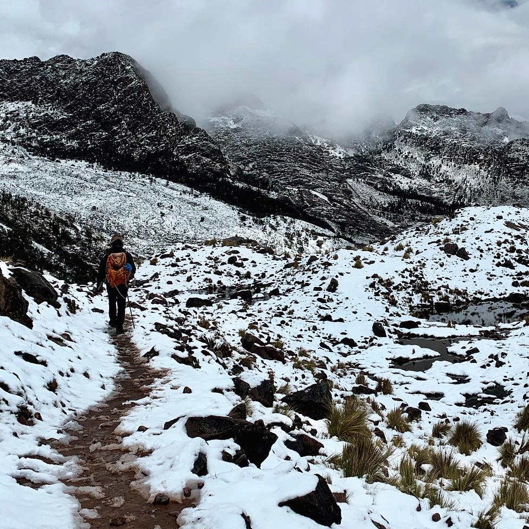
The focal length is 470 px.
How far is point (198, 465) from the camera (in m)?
5.117
